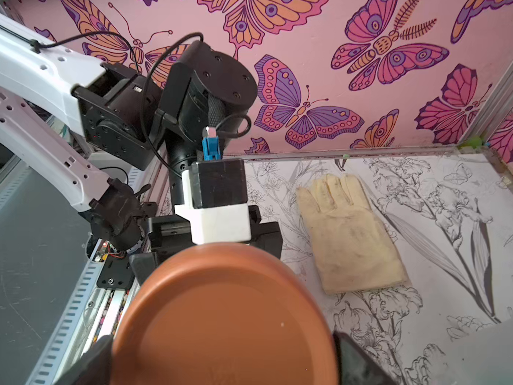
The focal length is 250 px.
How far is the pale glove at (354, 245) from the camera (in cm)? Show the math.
Real span ≈ 23.8 cm
Edges: (332, 174), (368, 290)
Span in the image = √((368 − 332)² + (290 − 174)²) = 121 px
Distance from the camera = focal length × real span ÷ span in the image = 250 × 23.8 ÷ 121 = 49.2 cm
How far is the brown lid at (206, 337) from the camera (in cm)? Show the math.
Real span ≈ 7.1 cm
Edges: (115, 337), (331, 337)
Span in the image = 331 − 115 = 216 px
Distance from the camera = focal length × real span ÷ span in the image = 250 × 7.1 ÷ 216 = 8.2 cm
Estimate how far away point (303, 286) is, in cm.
8.5
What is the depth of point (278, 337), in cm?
8.1
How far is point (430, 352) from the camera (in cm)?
34.5
